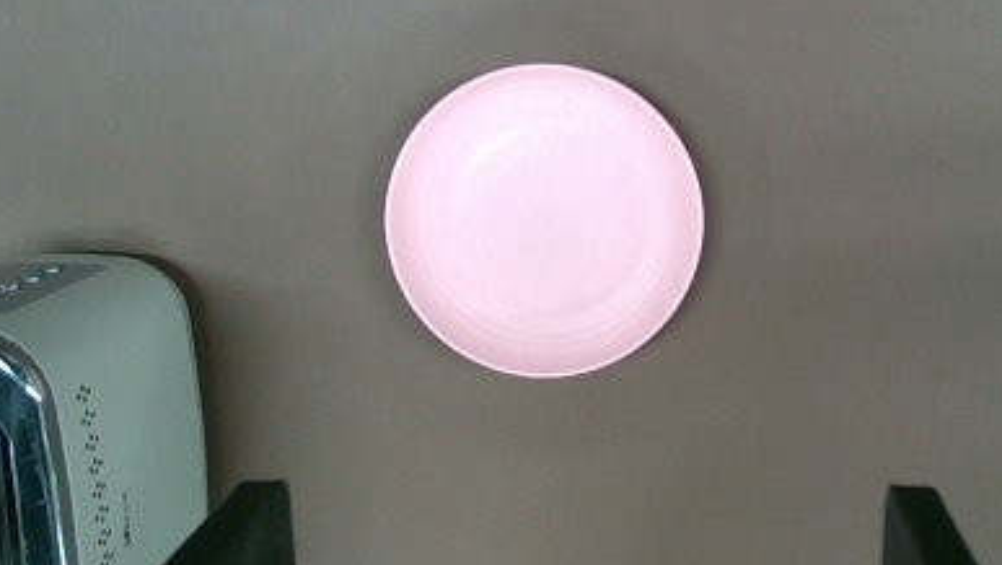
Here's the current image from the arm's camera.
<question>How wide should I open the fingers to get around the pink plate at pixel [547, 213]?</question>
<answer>20.0 centimeters.</answer>
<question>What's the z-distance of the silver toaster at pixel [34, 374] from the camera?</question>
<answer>48.7 centimeters.</answer>
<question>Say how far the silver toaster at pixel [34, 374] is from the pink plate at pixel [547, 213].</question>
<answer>29.4 centimeters.</answer>
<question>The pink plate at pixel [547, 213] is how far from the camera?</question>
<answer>64.9 centimeters.</answer>
